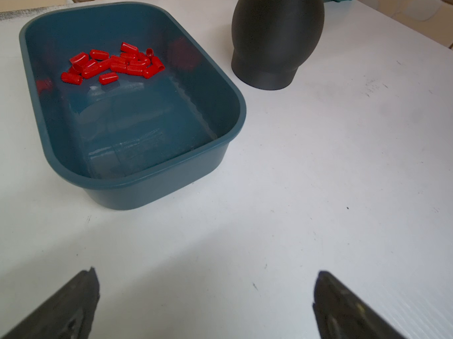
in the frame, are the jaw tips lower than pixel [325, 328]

Nope.

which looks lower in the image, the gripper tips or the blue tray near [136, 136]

In the image, the gripper tips appear lower than the blue tray near [136, 136].

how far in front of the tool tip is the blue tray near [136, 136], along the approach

The blue tray near [136, 136] is 17.0 cm ahead.

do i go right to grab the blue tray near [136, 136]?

Nope.

